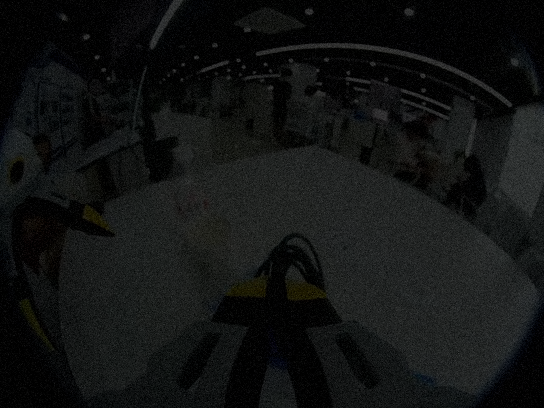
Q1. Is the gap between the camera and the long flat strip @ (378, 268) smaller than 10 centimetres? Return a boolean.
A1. false

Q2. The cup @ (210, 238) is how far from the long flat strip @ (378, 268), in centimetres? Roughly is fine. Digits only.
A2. 30

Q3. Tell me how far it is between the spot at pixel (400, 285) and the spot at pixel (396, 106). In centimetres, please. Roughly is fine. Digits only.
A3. 310

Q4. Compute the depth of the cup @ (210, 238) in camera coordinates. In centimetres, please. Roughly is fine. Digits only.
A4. 23

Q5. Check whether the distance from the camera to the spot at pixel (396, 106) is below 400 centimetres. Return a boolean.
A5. true

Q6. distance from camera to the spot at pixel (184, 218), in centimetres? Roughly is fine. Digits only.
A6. 26

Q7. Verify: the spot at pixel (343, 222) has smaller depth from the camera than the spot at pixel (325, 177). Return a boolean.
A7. true

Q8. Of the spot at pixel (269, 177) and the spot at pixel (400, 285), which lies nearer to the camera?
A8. spot at pixel (400, 285)

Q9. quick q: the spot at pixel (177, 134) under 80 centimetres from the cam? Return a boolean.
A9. false

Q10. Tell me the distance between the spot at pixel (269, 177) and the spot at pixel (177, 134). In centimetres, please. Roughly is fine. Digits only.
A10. 158

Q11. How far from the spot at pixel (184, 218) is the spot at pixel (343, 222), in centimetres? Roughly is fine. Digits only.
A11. 34

